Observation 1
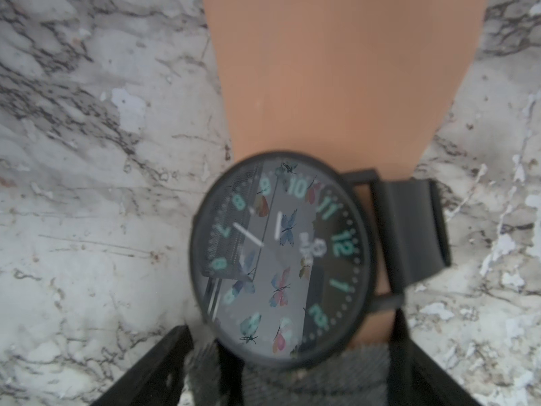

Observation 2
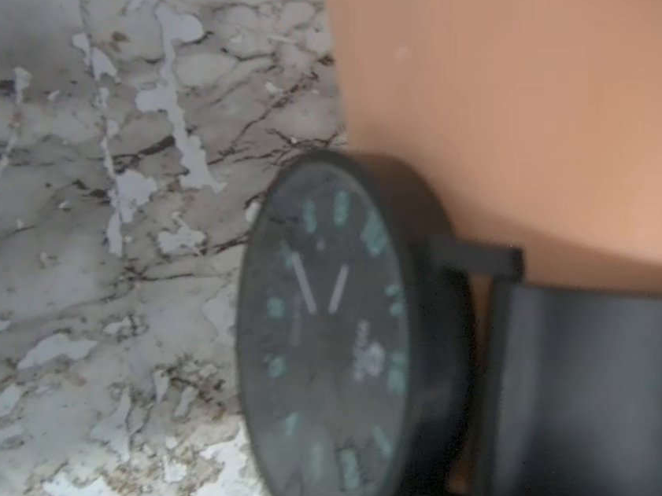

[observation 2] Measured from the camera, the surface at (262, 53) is fifteen centimetres away.
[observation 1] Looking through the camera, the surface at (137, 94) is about ten centimetres away.
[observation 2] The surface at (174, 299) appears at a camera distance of fifteen centimetres.
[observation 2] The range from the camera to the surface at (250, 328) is eight centimetres.
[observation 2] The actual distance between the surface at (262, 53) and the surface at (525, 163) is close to eleven centimetres.
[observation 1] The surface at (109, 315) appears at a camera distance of ten centimetres.
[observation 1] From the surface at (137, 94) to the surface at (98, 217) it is five centimetres.
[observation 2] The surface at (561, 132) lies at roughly five centimetres from the camera.
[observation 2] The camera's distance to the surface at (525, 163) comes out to six centimetres.
